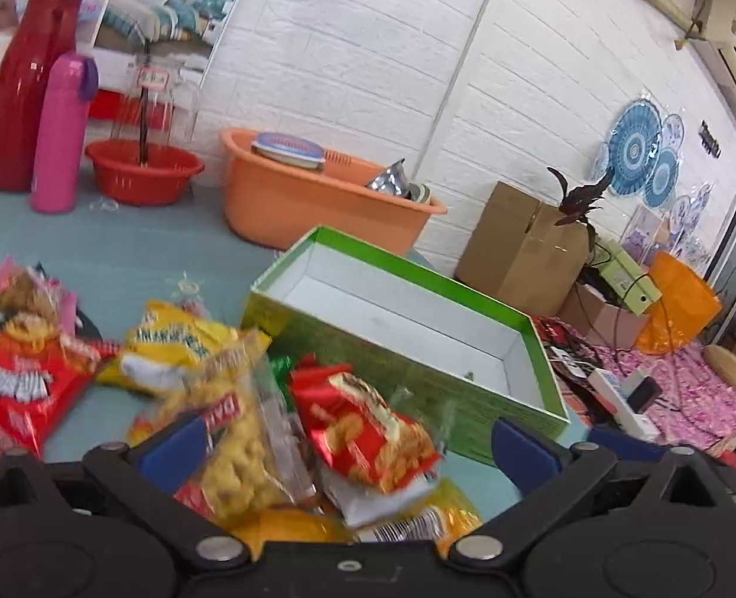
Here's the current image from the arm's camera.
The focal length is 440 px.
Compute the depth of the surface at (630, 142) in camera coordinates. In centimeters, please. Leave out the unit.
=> 102.6
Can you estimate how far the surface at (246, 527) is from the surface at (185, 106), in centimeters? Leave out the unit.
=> 57.3
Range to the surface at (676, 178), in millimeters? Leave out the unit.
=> 1204
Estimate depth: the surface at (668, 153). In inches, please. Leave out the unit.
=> 44.0
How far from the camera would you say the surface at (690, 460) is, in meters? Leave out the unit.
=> 0.073
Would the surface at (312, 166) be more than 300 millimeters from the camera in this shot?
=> Yes.
